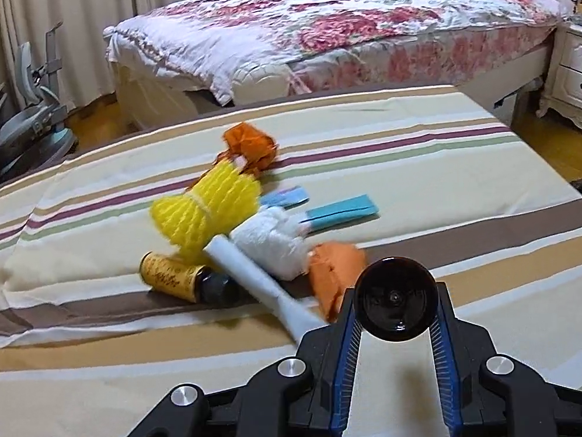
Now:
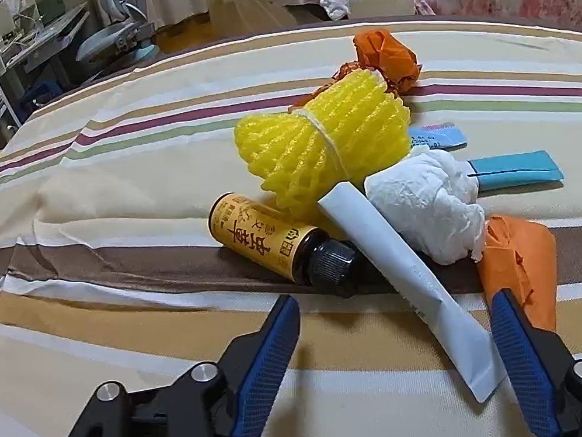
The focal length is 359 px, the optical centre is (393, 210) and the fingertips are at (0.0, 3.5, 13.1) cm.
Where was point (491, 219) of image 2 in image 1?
[317, 246]
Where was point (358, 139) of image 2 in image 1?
[223, 206]
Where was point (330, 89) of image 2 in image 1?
[207, 175]
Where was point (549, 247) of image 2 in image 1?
[358, 259]
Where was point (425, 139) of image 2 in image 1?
[278, 201]
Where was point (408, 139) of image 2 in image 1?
[258, 202]
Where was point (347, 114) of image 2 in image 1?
[216, 191]
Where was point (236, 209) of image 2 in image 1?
[156, 261]
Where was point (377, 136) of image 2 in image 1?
[235, 203]
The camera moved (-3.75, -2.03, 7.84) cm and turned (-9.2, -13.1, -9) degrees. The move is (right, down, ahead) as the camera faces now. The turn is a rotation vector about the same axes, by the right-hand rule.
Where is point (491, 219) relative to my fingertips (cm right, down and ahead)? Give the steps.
Same point in image 1: (317, 246)
Lens distortion: small
Without the rotation = (317, 246) rotated by (9.2, 13.1, 9) degrees = (400, 182)
Disparity in x = 400 - 491 = -91 px
Pixels from centre = 400 - 393 = 7 px
Depth = (focal length * move right - pixels from centre * move ahead) / disparity = (359 * (-3.75) - 7 * 7.84) / (-91) = (-1346.25 - 54.88) / (-91) = -1401.13 / (-91) = 15.4 cm
Right of the camera = (x - centre x) * depth / focal length = (491 - 393) * 15.4 / 359 = 4.2 cm
Down from the camera = (y - centre y) * depth / focal length = (219 - 210) * 15.4 / 359 = 0.4 cm
From the fingertips = (right, down, depth) - fingertips = (4.2, 0.4, 15.4) - (0.0, 3.5, 13.1) = (4.2, -3.1, 2.3) cm
Is that point where the fingertips would close? no
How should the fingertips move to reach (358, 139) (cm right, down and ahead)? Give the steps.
Same point in image 1: (223, 206)
Lens distortion: too large to triangulate
Depth by eye ~ 13.6 cm
Right of the camera = (x - centre x) * depth / focal length = (358 - 393) * 13.6 / 359 = -1.3 cm
Down from the camera = (y - centre y) * depth / focal length = (139 - 210) * 13.6 / 359 = -2.7 cm
From the fingertips = (right, down, depth) - fingertips = (-1.3, -2.7, 13.6) - (0.0, 3.5, 13.1) = (-1.3, -6.2, 0.5) cm
Is that point where the fingertips would close? no
